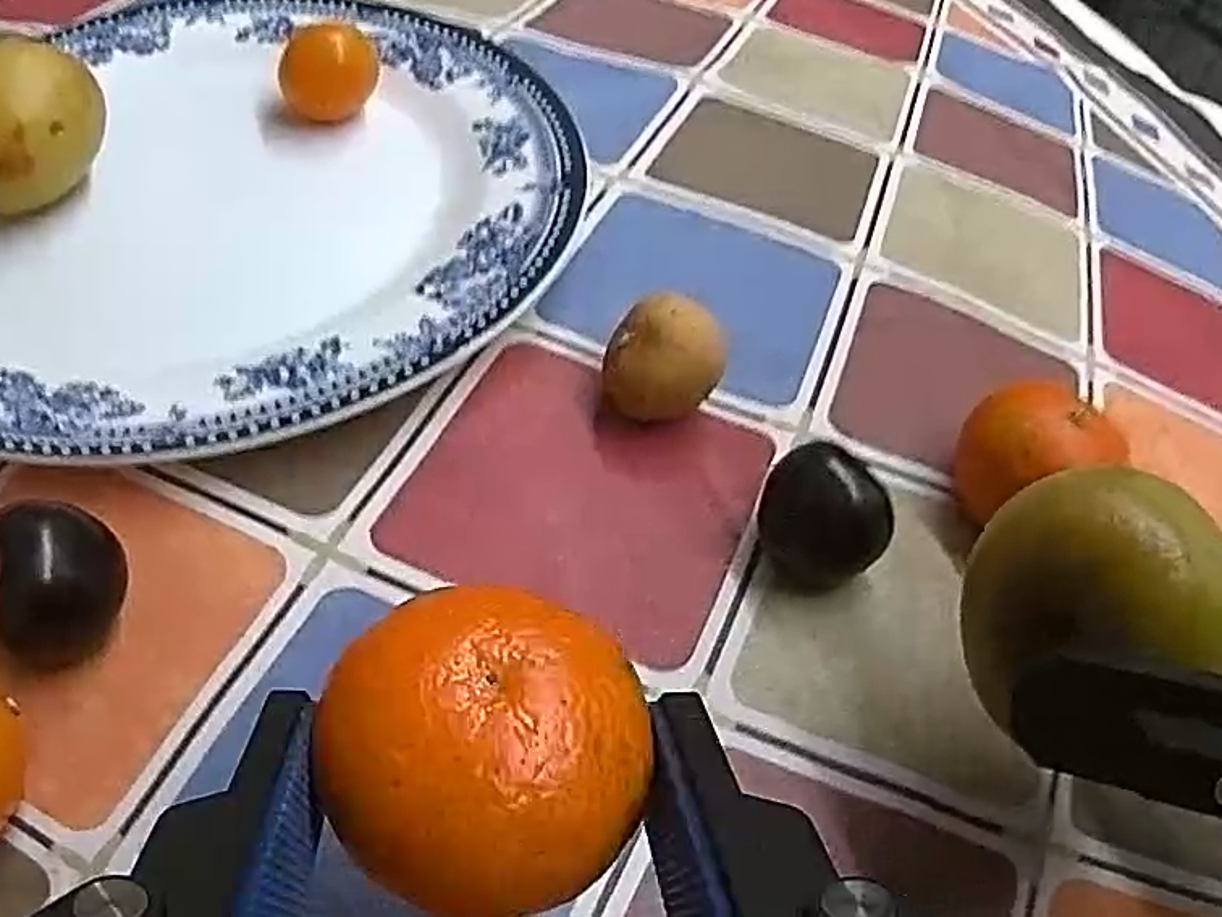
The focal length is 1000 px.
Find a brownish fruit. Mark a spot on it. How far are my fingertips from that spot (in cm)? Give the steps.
Where the fingertips would meet: pixel (480, 726), depth ~ 13.1 cm
Brownish fruit: pixel (660, 359), depth ~ 20.4 cm
Ahead = object depth - fingertip depth = 20.4 - 13.1 = 7.3 cm
Right of the fingertips ~ 3.7 cm
Down from the fingertips ~ -5.7 cm
Total distance = sqrt(ahead**2 + right**2 + down**2) = sqrt(7.3**2 + 3.7**2 + (-5.7)**2) = 10.0 cm
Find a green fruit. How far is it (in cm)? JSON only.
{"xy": [1101, 597], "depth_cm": 12.4}
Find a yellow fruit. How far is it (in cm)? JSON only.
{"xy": [21, 123], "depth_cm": 22.6}
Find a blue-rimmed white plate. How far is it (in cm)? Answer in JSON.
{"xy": [236, 322], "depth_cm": 22.7}
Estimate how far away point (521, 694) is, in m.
0.103
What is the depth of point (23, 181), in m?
0.233
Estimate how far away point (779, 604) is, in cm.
18.9
